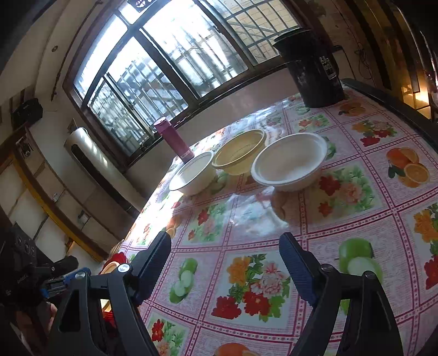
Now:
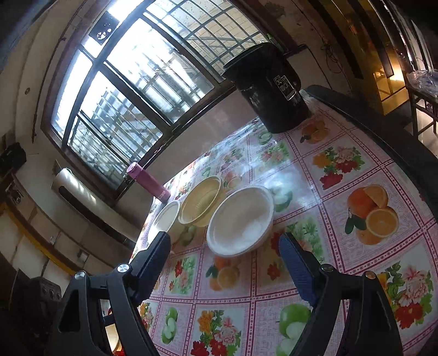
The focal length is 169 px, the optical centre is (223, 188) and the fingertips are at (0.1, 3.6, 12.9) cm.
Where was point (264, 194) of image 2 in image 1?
[316, 140]
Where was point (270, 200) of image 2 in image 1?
[323, 144]
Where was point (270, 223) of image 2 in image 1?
[320, 164]
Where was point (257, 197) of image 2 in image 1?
[308, 141]
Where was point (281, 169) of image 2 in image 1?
[322, 131]
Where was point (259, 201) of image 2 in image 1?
[310, 145]
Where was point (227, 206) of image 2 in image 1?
[275, 148]
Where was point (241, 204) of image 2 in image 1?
[290, 148]
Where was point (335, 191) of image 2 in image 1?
[375, 148]
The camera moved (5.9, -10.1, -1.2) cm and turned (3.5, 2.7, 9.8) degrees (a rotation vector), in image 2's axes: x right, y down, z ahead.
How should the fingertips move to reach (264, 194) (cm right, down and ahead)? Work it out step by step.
In image 1: (316, 140)
Lens distortion: too large to triangulate
Depth by eye ≈ 26.4 cm
Right of the camera ≈ 6.6 cm
Down from the camera ≈ 0.9 cm
Offset = (right, down, depth) − fingertips = (6.6, 0.9, 26.4) − (0.1, 3.6, 12.9) = (6.5, -2.7, 13.5) cm
Would closing now pinch that exact spot? no
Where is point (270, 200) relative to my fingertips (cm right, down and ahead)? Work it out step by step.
In image 1: (323, 144)
Lens distortion: too large to triangulate
Depth by eye ≈ 24.4 cm
Right of the camera ≈ 7.0 cm
Down from the camera ≈ 1.7 cm
Offset = (right, down, depth) − fingertips = (7.0, 1.7, 24.4) − (0.1, 3.6, 12.9) = (6.9, -1.9, 11.5) cm
Would closing now pinch that exact spot? no
